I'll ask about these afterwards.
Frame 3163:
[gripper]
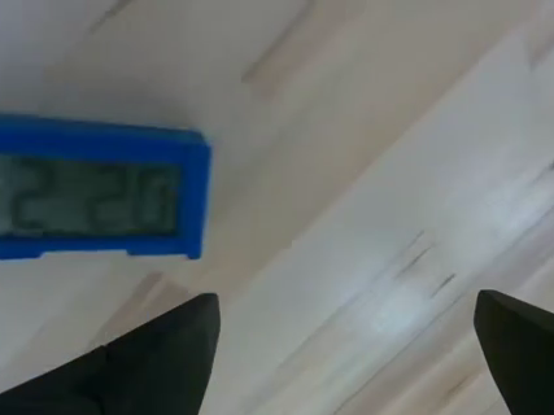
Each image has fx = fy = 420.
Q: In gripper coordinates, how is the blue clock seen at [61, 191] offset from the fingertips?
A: left: 2.8 in, then up: 1.2 in, then forward: 0.1 in
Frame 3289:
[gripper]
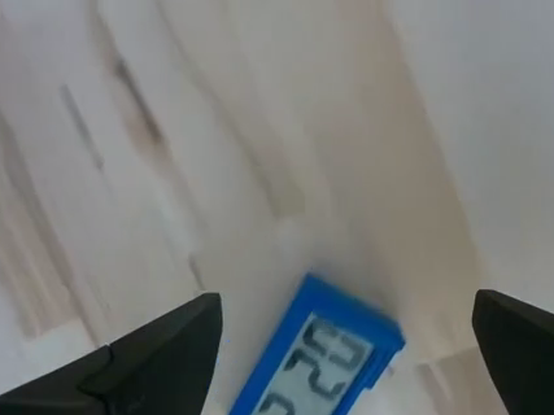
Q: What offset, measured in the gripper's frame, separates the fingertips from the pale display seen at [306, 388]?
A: left: 0.5 in, then down: 1.3 in, then forward: 0.4 in
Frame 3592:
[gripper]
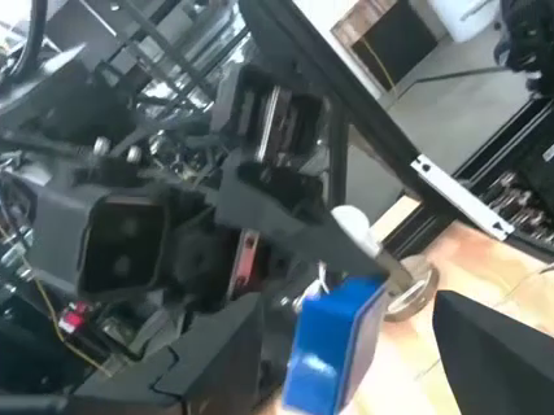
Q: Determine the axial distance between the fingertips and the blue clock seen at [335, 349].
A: approx. 0.3 in
